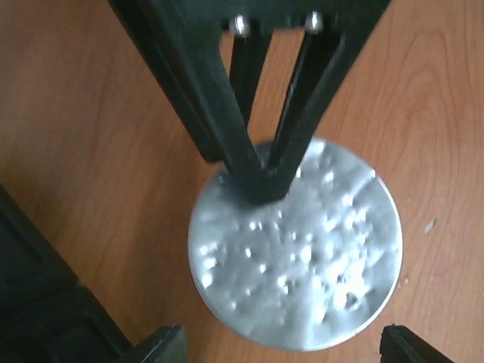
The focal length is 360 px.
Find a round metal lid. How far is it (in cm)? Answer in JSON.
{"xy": [298, 271], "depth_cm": 13.5}
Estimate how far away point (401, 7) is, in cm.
24.0
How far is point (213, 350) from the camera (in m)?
0.19
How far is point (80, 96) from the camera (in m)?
0.21
